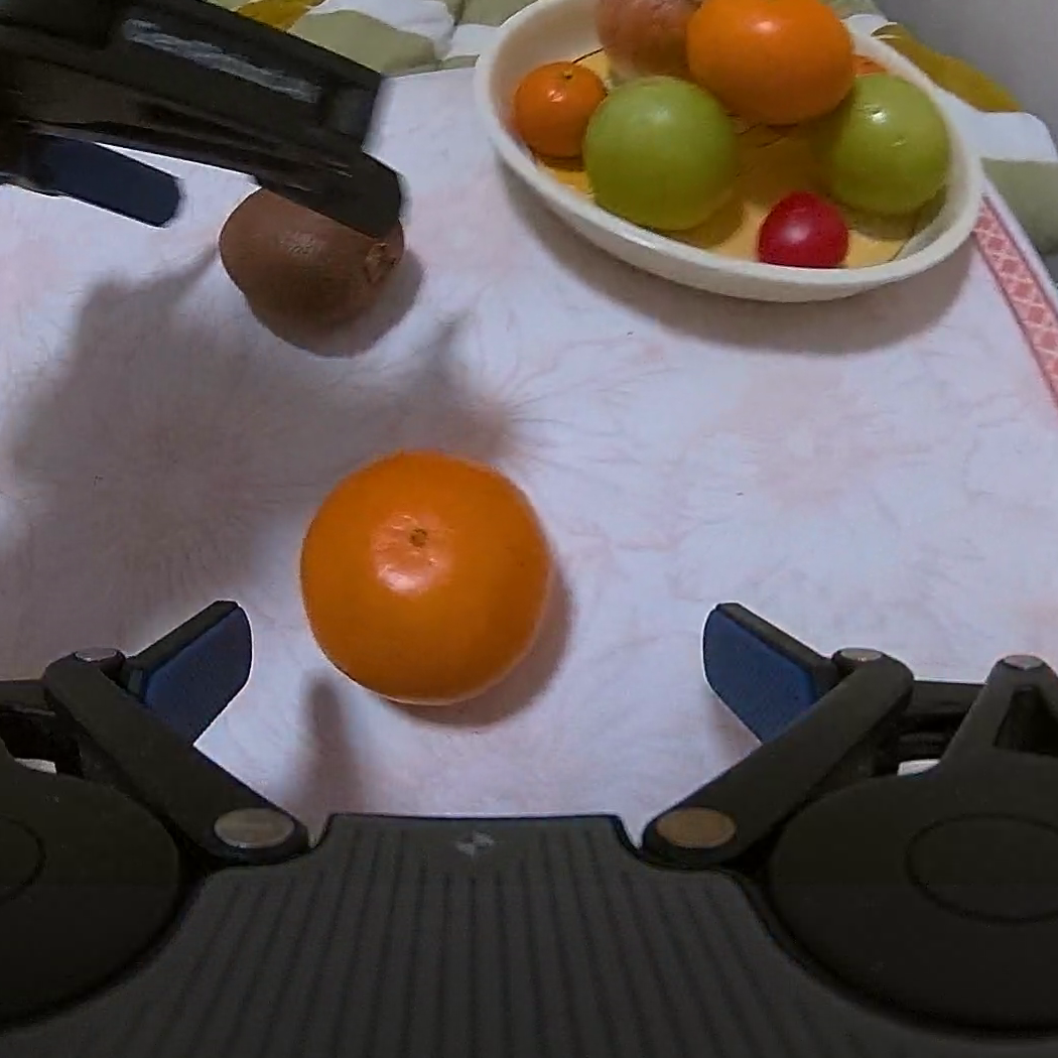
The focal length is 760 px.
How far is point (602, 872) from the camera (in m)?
0.052
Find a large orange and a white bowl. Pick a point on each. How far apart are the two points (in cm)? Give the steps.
Large orange: pixel (424, 560), depth: about 15.5 cm
White bowl: pixel (553, 28), depth: about 29.1 cm
Gap in the image plane: about 20.7 cm
Depth gap = 29.1 - 15.5 = 13.6 cm
Total distance = sqrt(gap in the image plane^2 + depth gap^2) = sqrt(20.7^2 + 13.6^2) = 24.8 cm
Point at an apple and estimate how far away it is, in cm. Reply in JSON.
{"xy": [660, 142], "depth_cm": 22.1}
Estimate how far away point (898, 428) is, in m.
0.211
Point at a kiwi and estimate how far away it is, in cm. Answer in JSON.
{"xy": [301, 269], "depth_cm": 21.9}
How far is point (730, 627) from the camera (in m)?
0.126
